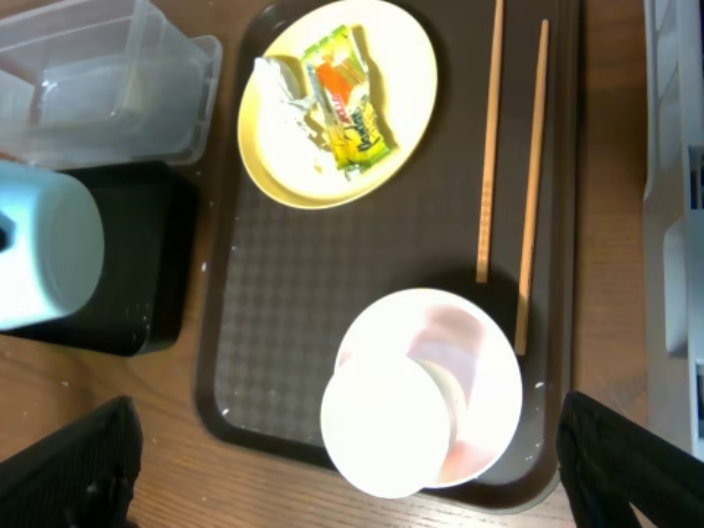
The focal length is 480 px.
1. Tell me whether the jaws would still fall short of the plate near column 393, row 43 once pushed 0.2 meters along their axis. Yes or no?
Yes.
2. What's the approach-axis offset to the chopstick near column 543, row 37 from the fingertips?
0.301 meters.
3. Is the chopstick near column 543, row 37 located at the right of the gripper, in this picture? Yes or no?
Yes.
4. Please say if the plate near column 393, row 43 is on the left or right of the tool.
Right.
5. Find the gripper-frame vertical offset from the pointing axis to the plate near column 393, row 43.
Up 0.073 meters.
